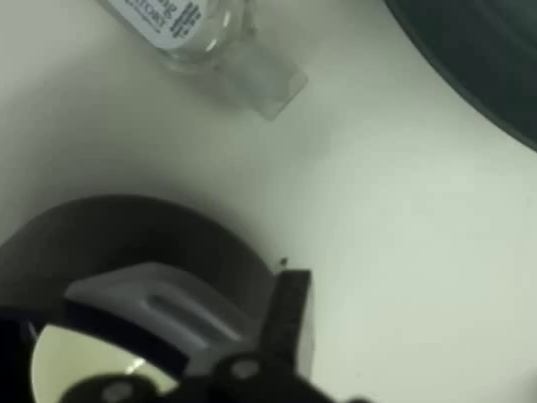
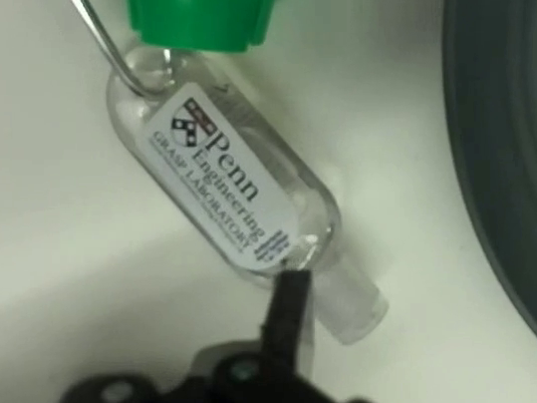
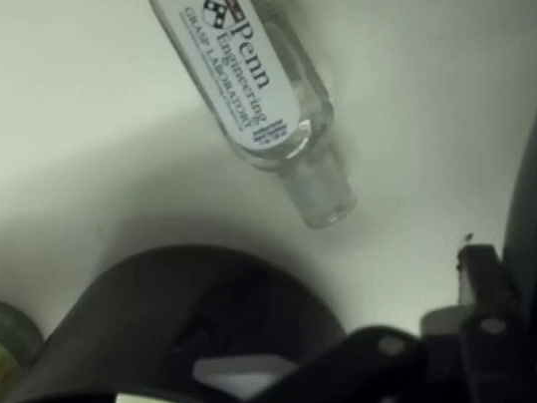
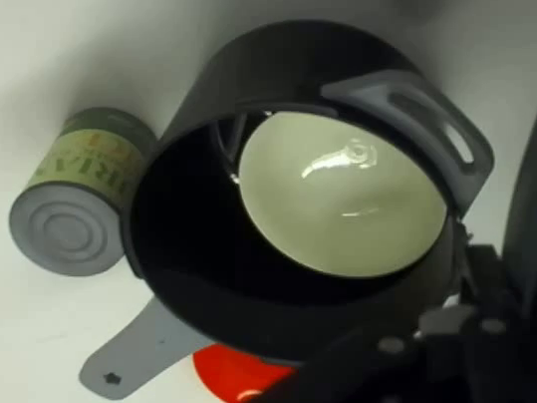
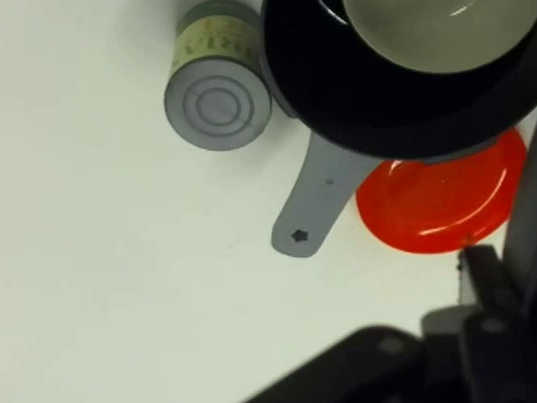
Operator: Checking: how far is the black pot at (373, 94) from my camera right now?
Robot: About 31.3 centimeters.
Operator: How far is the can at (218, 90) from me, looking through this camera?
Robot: About 29.7 centimeters.
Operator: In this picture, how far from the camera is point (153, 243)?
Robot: About 42.5 centimeters.
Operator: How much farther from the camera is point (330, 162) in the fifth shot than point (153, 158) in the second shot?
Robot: 10.0 centimeters.
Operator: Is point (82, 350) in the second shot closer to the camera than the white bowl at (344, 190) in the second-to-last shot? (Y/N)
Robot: Y.
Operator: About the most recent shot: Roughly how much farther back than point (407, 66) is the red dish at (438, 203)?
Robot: About 7.7 centimeters.
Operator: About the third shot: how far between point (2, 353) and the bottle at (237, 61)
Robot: About 14.5 centimeters.
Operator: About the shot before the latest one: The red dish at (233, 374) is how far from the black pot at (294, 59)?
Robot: About 19.9 centimeters.
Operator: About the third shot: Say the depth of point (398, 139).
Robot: About 24.6 centimeters.
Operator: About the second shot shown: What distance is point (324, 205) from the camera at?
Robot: About 20.3 centimeters.
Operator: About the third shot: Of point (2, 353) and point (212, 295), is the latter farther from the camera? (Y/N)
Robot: N.
